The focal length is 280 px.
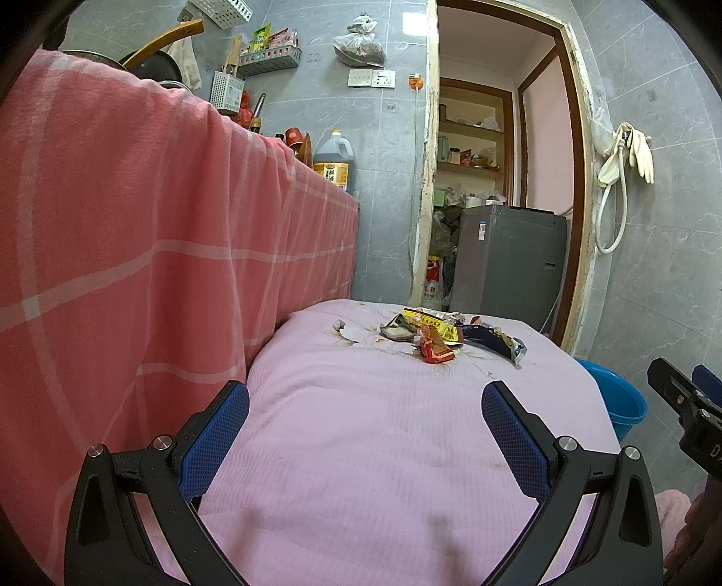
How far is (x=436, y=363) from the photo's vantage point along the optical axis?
12.06 inches

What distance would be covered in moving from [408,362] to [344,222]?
44.3cm

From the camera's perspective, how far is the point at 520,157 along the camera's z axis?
1700mm

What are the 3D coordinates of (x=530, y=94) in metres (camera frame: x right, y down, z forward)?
(1.279, -1.589, 1.347)

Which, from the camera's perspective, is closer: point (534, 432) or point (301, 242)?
point (534, 432)

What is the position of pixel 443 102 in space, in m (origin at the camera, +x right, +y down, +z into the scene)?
(0.698, -1.731, 1.841)

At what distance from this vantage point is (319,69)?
2.507 ft

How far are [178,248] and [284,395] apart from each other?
158 millimetres

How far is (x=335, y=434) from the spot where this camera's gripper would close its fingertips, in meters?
0.099

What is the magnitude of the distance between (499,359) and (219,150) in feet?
1.195

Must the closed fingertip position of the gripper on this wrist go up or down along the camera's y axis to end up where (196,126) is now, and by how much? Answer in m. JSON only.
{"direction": "up", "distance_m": 0.152}

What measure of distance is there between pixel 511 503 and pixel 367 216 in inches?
34.81

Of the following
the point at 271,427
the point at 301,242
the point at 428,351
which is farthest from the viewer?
the point at 301,242

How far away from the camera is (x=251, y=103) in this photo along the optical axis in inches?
32.45

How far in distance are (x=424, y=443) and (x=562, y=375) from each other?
0.767 ft

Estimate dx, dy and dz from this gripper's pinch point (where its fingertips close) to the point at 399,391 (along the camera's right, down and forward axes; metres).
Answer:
(0.036, 0.050, 0.125)

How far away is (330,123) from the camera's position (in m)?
0.824

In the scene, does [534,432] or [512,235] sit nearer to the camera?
[534,432]

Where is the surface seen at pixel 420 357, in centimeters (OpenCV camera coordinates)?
(7.0, 6.4, 32.3)

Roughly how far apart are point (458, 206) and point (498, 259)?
0.840 metres

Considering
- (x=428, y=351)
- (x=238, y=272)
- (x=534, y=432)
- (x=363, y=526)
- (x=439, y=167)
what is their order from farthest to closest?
(x=439, y=167), (x=428, y=351), (x=238, y=272), (x=363, y=526), (x=534, y=432)

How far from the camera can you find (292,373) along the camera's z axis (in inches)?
10.59

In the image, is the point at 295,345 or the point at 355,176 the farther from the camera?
the point at 355,176

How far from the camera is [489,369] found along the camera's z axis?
0.294 metres

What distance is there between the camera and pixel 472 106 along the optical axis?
5.959 ft

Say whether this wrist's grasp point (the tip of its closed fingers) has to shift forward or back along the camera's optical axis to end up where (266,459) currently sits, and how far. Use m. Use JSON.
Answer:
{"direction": "forward", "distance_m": 0.037}

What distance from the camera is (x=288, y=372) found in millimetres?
271
